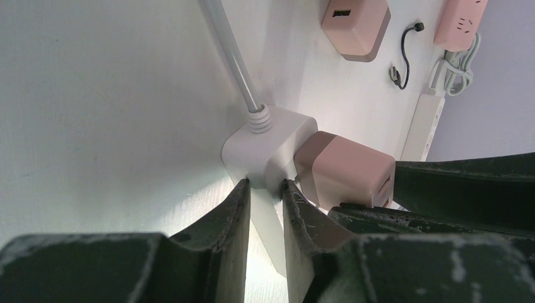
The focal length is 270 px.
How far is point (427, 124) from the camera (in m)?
0.439
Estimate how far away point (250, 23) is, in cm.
13.6
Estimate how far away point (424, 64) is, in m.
0.406
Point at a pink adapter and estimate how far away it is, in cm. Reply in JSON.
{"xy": [357, 18], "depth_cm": 16.7}
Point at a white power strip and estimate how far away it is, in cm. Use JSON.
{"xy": [429, 105], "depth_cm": 43.5}
